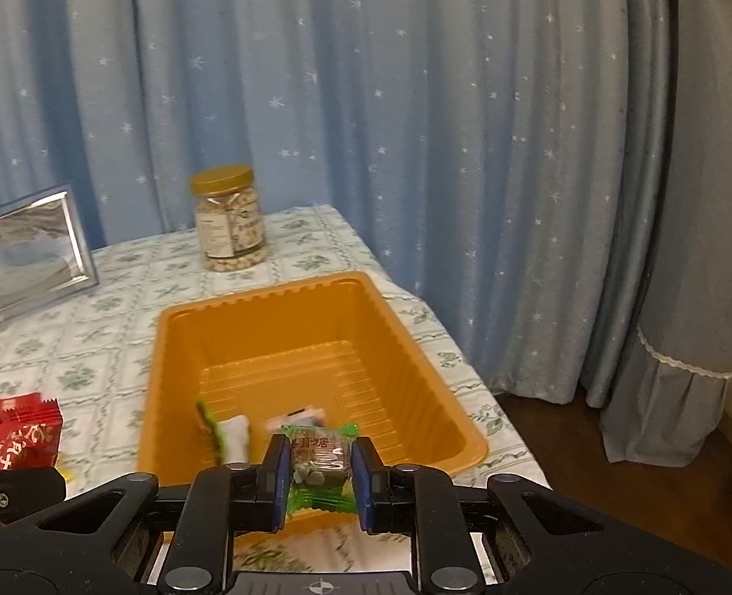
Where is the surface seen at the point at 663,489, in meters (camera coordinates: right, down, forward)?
(0.937, 0.552, 1.088)

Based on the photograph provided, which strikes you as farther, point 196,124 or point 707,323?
point 707,323

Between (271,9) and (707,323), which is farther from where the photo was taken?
(707,323)

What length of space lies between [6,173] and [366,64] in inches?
30.87

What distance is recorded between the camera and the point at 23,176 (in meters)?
0.715

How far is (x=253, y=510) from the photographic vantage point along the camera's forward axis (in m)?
0.084

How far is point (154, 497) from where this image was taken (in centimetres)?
7.8

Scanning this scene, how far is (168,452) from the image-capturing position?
0.924 ft

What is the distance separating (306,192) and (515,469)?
0.702 meters

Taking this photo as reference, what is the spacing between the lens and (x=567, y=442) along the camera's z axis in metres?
1.295

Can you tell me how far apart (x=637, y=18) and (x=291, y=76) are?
2.934 ft

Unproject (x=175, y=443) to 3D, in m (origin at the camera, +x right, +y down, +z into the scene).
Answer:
(-0.138, 0.105, 0.298)

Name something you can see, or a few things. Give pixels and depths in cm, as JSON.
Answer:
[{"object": "green-and-white packet", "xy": [228, 432], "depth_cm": 32.3}, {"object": "orange tray", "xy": [176, 368], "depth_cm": 37.7}, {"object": "wooden floor", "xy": [626, 502], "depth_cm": 107.4}, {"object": "green-wrapped candy", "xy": [320, 459], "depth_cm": 12.7}]

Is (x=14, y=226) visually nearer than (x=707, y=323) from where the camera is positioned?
Yes

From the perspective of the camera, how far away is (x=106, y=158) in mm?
726

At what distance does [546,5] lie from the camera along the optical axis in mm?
889

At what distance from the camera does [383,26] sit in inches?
32.79

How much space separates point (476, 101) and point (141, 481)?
93.4 cm
